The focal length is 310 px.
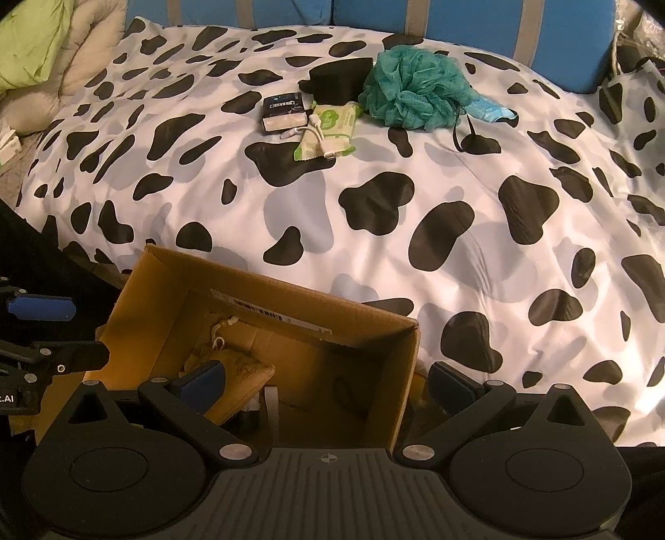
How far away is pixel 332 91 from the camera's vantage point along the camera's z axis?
0.32 m

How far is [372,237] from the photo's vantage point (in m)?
0.28

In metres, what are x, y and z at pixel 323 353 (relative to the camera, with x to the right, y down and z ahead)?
(-0.006, 0.077, 0.366)

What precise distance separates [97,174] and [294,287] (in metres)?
0.38

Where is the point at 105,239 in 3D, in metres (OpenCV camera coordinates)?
(-0.318, -0.071, 0.357)

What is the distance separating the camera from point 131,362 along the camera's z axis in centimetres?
26.9

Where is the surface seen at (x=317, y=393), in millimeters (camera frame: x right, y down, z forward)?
(-14, 121, 348)

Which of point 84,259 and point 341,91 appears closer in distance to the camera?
point 341,91

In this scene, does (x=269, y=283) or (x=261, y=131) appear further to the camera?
(x=261, y=131)

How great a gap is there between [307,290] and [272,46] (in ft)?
1.71

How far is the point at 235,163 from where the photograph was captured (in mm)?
319

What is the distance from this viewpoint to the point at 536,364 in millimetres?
247

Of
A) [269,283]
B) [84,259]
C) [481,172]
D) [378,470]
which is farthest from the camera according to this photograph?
[84,259]

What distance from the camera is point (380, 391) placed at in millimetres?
267

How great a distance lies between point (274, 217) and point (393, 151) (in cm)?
14.6

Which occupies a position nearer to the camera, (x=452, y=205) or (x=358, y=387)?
(x=452, y=205)

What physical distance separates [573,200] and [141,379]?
521 mm

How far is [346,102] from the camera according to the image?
329mm

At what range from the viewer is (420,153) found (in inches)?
12.05

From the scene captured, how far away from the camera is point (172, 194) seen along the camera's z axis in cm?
31.0

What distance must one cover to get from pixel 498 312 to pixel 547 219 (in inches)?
4.60

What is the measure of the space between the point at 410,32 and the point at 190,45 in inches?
20.02

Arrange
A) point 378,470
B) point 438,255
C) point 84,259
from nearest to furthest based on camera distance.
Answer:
point 378,470 → point 438,255 → point 84,259
